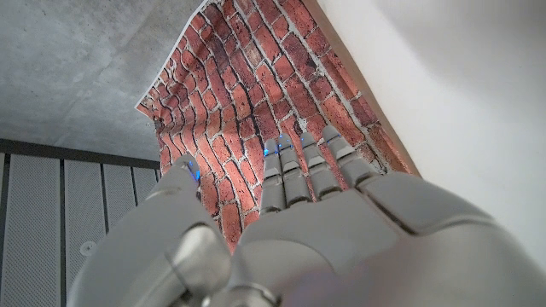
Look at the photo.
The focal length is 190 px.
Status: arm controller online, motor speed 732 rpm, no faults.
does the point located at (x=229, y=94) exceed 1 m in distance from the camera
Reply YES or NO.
NO

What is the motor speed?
The motor speed is 732 rpm.

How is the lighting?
Bright on the right side

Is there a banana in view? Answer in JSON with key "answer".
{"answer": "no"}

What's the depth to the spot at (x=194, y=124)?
0.868 m

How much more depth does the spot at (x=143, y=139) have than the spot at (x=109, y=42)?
0.618 m

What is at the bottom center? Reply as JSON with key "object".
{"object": "robot hand"}

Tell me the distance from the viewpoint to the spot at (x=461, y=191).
0.258 m

